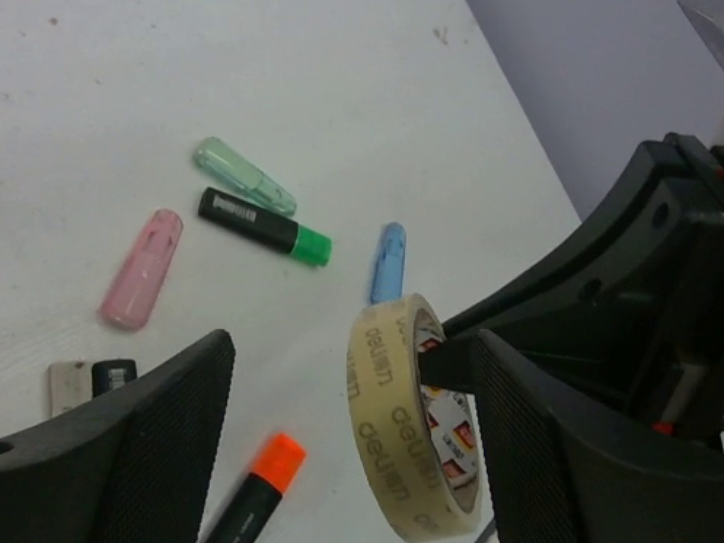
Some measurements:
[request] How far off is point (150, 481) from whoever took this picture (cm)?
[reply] ~9.6 centimeters
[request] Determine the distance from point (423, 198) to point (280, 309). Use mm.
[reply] ~211 millimeters
